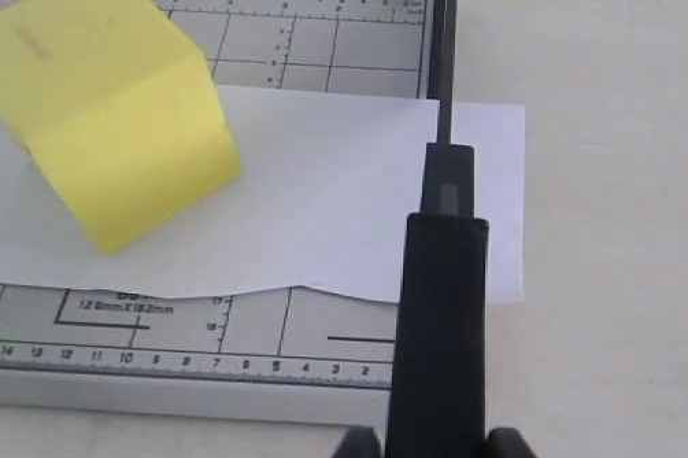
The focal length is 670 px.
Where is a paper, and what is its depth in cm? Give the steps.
Pixel: (110, 102)
Edge pixels: (26, 150), (195, 47)
Size in the image = sqrt((195 - 26)^2 + (150 - 47)^2) = 198 px
True size ≈ 6.0 cm
Depth = focal length * true size / size in the image = 670 * 6.0 / 198 = 20.3 cm
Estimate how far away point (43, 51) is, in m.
0.217
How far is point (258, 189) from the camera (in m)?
0.265
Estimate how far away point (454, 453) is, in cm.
10.5
